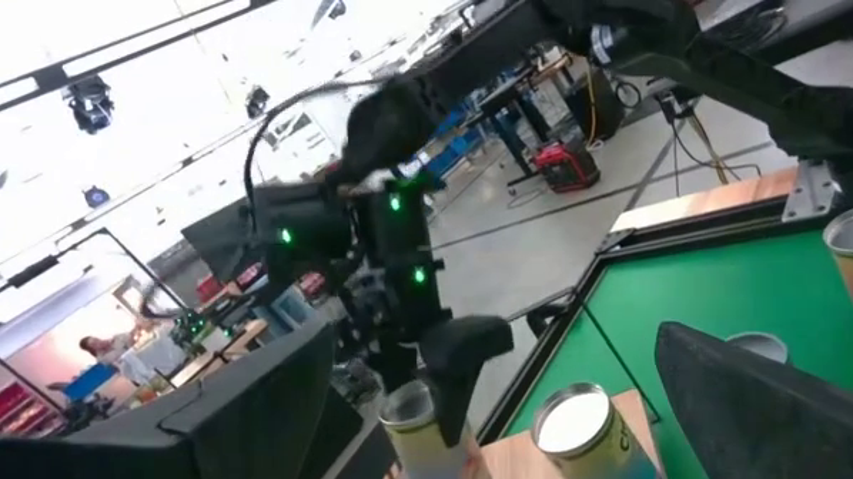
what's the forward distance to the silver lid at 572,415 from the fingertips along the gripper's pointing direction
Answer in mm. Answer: Approx. 194 millimeters.
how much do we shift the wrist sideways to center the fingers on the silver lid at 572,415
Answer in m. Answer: My estimate is 0.079 meters right.
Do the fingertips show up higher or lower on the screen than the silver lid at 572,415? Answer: In the photo, the fingertips appear higher than the silver lid at 572,415.
